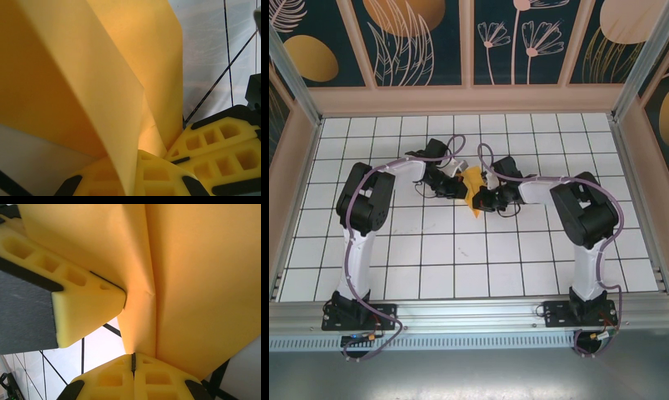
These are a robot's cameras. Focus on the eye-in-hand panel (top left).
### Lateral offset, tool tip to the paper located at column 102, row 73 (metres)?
For the paper located at column 102, row 73: 0.012 metres left.

